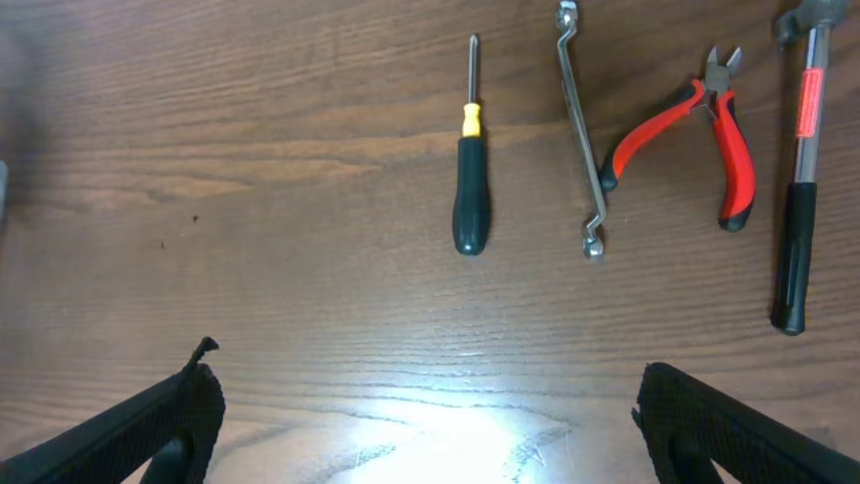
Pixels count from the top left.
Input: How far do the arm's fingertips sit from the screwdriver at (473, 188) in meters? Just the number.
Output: 0.20
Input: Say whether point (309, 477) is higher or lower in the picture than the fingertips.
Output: lower
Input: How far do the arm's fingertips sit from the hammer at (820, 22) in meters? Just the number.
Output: 0.28
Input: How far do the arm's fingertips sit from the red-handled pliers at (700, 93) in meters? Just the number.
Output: 0.25
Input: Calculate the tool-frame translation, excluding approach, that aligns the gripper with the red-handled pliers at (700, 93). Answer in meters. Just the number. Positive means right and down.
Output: [0.16, -0.04]
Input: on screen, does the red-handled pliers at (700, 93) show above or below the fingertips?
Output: above
